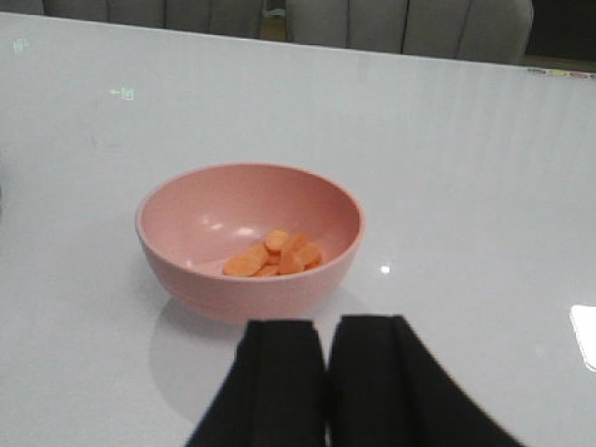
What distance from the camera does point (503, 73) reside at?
820mm

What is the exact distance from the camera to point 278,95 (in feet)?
2.29

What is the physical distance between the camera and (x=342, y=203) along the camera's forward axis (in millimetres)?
405

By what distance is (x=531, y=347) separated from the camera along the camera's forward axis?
36.6 centimetres

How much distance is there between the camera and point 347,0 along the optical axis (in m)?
1.22

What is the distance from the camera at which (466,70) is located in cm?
82.2

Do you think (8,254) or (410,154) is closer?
(8,254)

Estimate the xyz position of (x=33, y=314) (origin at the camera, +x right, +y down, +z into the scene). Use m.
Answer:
(-0.155, 0.053, 0.369)

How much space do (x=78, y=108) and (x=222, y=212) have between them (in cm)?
29.6

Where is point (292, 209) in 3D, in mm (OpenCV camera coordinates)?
(-4, -10, 427)

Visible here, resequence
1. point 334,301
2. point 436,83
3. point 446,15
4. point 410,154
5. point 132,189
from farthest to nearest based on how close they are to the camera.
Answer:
point 446,15, point 436,83, point 410,154, point 132,189, point 334,301

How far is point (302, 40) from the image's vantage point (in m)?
1.20

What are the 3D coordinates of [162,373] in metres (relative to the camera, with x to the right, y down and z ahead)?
(-0.072, 0.080, 0.335)

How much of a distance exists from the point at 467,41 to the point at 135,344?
102.6cm

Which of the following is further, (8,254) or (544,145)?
(544,145)

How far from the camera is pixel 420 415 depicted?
0.281ft

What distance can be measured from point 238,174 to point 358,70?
423 millimetres

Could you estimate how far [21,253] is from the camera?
16.44 inches

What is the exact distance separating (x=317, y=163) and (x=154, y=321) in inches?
9.53

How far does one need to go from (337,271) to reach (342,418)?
0.25 m

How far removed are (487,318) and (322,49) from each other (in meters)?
0.58

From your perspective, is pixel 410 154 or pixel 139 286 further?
pixel 410 154

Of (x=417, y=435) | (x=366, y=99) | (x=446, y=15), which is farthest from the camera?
(x=446, y=15)
